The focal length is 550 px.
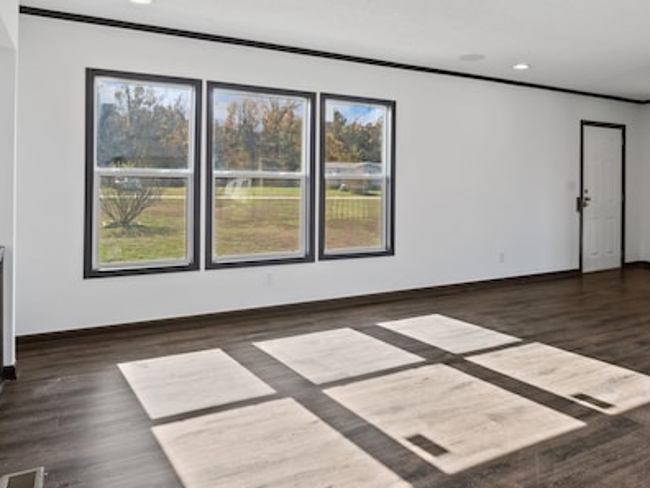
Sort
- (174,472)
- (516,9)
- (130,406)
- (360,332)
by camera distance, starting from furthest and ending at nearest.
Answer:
(360,332) > (516,9) > (130,406) > (174,472)

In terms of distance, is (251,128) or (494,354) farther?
(251,128)

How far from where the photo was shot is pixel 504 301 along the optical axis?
5782mm

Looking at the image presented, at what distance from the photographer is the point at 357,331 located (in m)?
4.70

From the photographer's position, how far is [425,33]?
181 inches

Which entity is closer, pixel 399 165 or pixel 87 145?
pixel 87 145

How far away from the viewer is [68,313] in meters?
4.57

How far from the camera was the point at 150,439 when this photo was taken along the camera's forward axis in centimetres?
285

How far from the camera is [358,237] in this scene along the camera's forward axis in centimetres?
579

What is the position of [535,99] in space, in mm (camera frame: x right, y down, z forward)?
(2707, -1851, 6744)

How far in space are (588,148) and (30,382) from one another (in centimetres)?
687

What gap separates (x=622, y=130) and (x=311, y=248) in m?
5.21

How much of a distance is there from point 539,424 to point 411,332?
1884 mm

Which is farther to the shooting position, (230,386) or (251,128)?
(251,128)

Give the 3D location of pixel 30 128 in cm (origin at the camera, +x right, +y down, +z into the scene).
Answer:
(-217, -87, 435)

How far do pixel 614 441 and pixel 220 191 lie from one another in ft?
12.1

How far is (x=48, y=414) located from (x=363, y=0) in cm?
322

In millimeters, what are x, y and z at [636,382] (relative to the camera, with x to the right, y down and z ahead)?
(1955, 868, 3311)

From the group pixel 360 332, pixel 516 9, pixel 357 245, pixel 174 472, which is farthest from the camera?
pixel 357 245

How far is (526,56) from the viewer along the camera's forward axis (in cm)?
528

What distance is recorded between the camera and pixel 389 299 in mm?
5865

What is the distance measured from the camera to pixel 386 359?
3951 millimetres

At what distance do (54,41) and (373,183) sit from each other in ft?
10.1
